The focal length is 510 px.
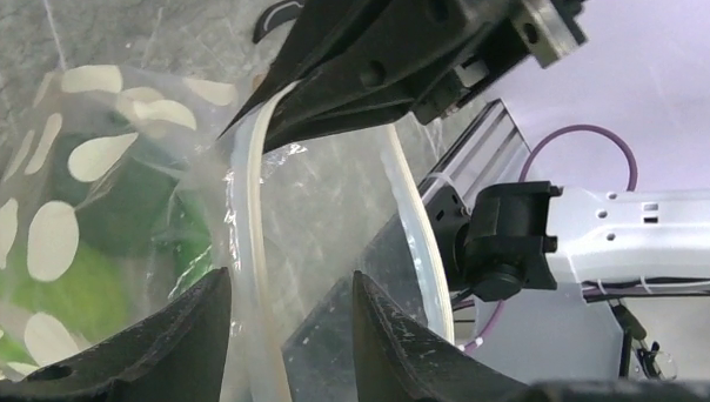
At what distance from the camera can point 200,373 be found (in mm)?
97

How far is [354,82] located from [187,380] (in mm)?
110

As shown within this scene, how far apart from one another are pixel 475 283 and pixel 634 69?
340 millimetres

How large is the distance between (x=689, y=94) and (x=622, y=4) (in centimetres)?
12.1

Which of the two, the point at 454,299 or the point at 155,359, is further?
the point at 454,299

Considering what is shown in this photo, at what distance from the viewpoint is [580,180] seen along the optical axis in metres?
0.704

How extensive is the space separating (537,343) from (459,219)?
0.203 meters

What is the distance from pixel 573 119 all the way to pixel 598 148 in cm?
4.9

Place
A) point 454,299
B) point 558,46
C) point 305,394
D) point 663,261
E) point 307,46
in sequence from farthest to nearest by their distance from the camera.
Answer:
point 454,299
point 305,394
point 663,261
point 307,46
point 558,46

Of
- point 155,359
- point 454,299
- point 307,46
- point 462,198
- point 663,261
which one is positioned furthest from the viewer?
point 462,198

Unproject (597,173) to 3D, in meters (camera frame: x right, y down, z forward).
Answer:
(0.313, -0.035, 0.685)

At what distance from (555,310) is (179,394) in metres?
0.674

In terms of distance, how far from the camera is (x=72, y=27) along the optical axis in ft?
1.109

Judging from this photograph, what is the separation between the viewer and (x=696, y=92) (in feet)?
1.863

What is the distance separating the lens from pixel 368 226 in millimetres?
487

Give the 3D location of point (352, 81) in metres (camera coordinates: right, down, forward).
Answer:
(-0.001, -0.039, 0.167)

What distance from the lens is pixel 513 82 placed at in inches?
26.82

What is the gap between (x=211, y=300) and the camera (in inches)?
4.42

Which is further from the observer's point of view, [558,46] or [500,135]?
[500,135]

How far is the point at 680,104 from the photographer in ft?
1.913

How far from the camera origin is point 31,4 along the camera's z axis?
32.3cm

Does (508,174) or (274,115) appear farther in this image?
(508,174)

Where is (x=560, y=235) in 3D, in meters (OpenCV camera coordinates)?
(0.149, 0.026, 0.383)
